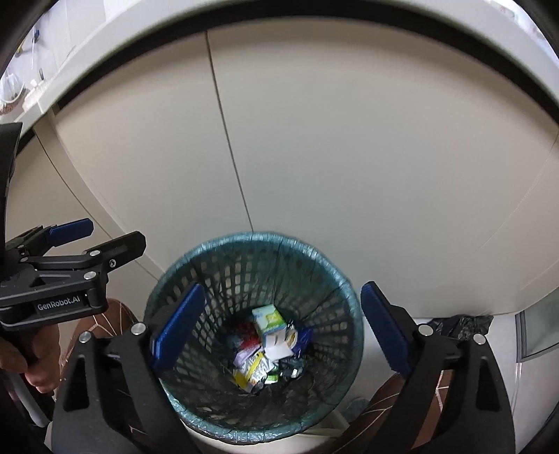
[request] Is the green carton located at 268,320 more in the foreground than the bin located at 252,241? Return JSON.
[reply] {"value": false}
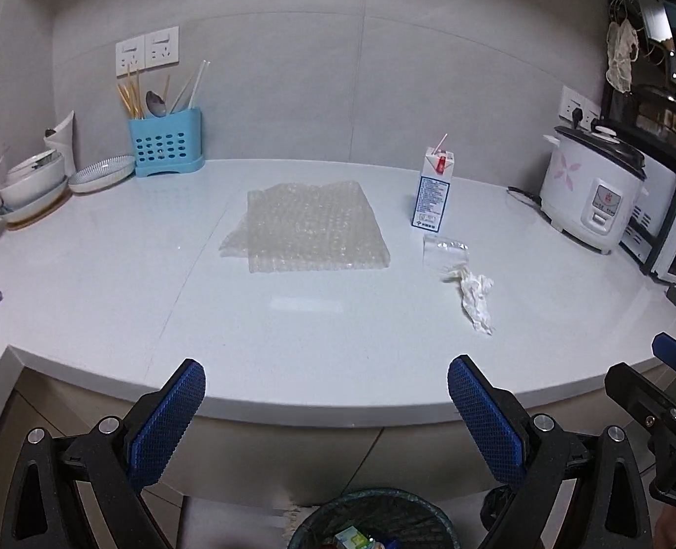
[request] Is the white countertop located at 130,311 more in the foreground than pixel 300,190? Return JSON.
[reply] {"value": true}
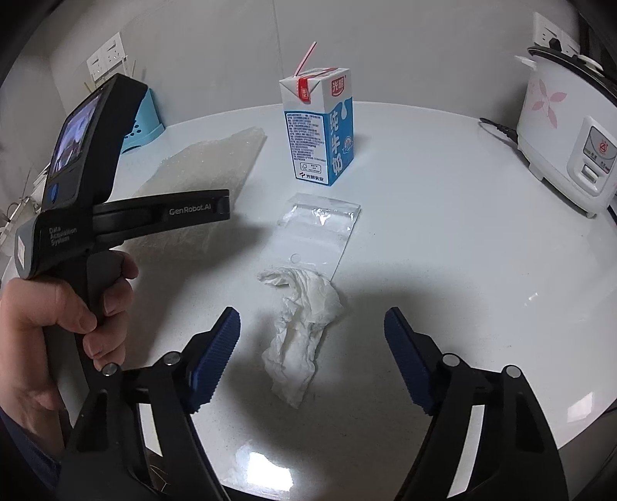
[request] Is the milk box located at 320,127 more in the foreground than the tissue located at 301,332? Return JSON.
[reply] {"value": false}
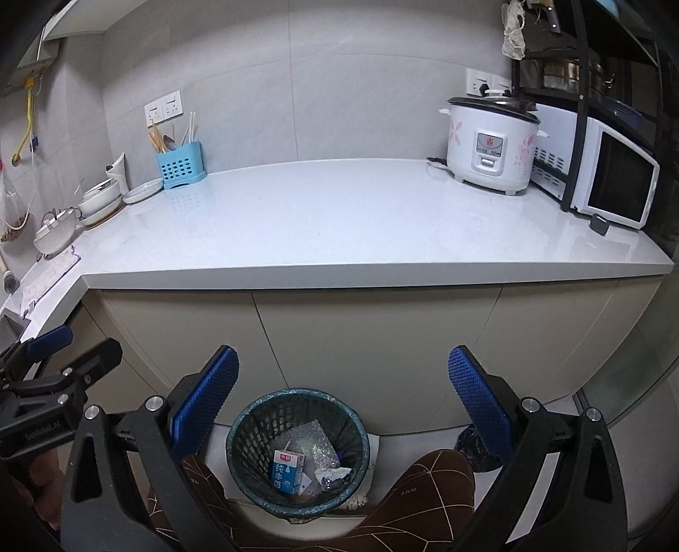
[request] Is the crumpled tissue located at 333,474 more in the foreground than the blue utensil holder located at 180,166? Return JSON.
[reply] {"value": true}
